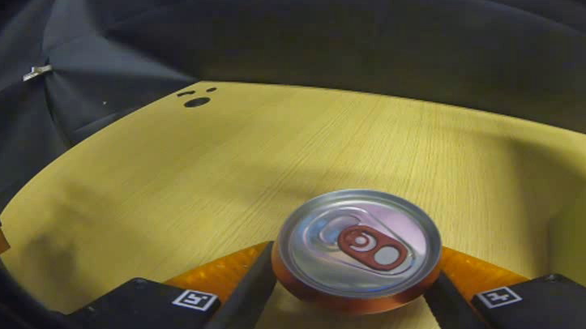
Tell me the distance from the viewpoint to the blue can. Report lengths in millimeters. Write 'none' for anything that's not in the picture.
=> none
